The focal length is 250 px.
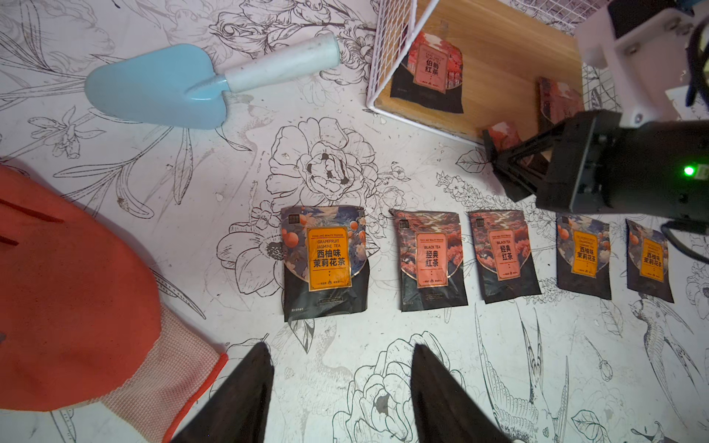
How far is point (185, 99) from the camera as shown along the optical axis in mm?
206

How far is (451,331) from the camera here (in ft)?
0.794

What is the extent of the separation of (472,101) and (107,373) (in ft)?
1.258

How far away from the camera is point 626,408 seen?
283 mm

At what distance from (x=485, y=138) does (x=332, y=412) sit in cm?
28.9

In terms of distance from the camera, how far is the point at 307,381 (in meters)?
0.202

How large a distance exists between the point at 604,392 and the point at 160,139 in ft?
1.673

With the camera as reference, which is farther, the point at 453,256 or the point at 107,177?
the point at 453,256

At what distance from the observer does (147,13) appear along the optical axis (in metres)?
0.215

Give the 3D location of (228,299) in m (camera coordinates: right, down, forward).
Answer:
(-0.090, 0.061, 0.196)

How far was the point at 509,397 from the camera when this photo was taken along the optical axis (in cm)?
24.7

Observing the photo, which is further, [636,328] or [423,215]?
[636,328]

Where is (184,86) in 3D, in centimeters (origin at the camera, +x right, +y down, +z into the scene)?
(-13.2, -10.2, 20.7)

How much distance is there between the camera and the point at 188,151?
0.678 ft

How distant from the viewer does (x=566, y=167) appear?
6.54 inches

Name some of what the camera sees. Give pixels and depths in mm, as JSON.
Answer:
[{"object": "blue plastic trowel", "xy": [161, 86], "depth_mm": 201}, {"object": "orange rubber glove", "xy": [69, 291], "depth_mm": 164}]

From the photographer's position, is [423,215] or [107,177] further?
[423,215]

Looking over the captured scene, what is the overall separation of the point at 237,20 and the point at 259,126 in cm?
10.2
